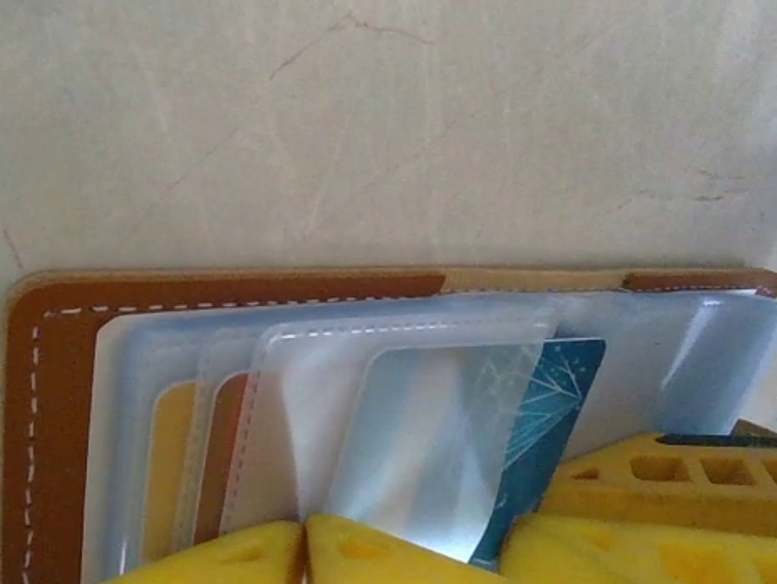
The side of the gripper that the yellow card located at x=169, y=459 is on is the left.
